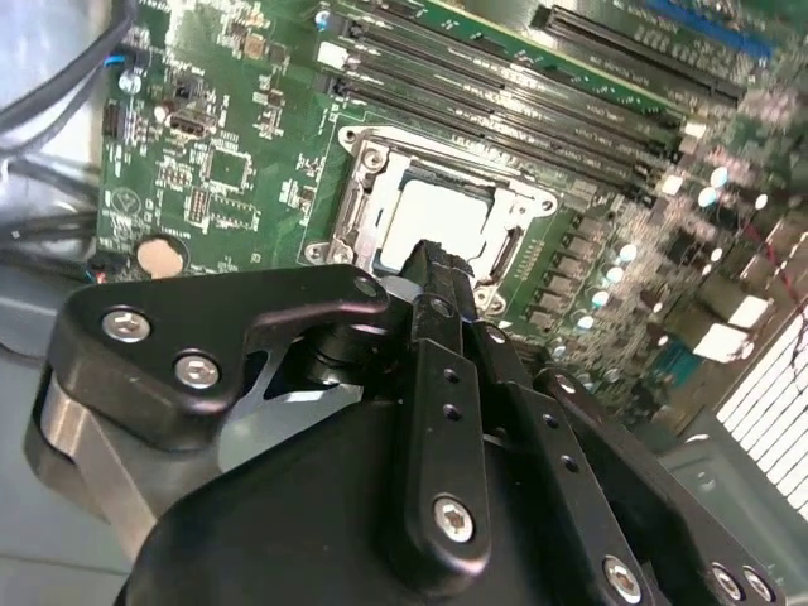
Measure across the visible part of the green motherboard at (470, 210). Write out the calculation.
Physical size ≈ 31.3 cm
Endpoints: (100, 210), (798, 210)
Size in pixels = 798 - 100 = 698 px
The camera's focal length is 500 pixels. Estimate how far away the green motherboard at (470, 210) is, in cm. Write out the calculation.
Depth = focal length * physical size / size in pixels = 500 * 31.3 / 698 = 22.4 cm
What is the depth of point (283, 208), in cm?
22.3
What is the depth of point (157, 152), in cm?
20.9
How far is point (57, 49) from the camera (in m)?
0.199
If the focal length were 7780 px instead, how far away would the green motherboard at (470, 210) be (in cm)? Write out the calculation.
Depth = focal length * physical size / size in pixels = 7780 * 31.3 / 698 = 348.9 cm
